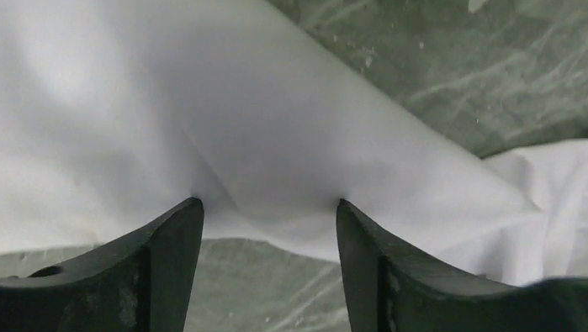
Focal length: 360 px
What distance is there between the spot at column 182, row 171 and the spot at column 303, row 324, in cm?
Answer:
13.1 centimeters
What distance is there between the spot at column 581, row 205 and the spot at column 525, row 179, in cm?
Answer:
6.0 centimeters
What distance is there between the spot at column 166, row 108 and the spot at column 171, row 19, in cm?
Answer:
3.1 centimeters
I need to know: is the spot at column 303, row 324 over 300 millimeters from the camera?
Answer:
no
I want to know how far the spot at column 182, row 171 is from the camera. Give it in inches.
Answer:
5.7 inches
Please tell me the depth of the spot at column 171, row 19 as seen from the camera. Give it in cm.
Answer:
11.4 centimeters
